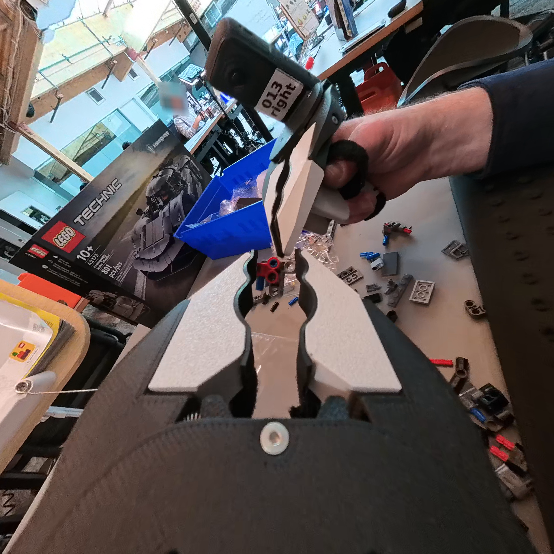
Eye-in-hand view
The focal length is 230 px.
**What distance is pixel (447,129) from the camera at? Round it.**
about 20 cm

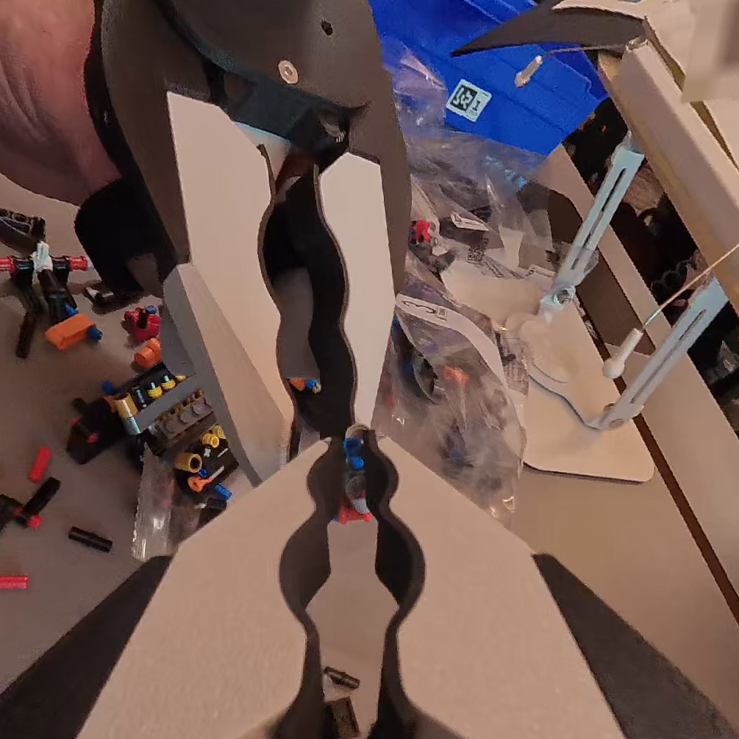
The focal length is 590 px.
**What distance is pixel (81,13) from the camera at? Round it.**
about 19 cm

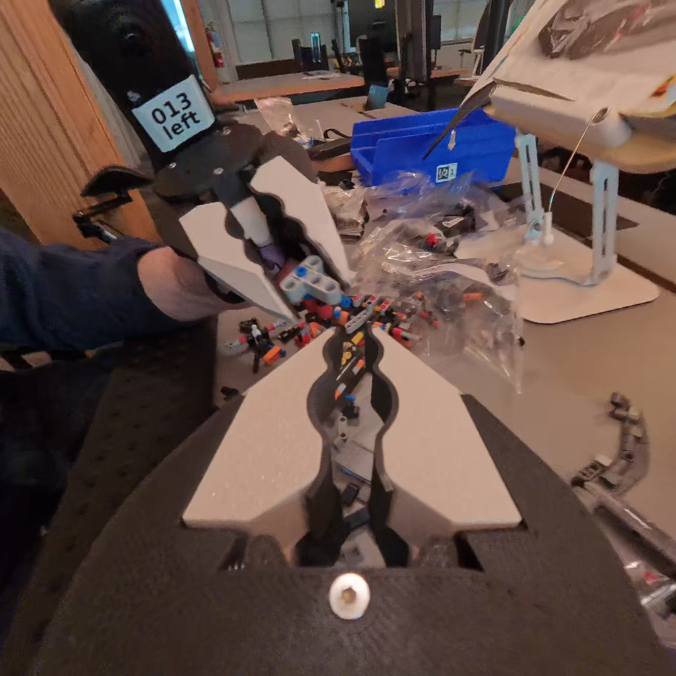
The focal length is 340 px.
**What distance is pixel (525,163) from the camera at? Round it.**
about 43 cm

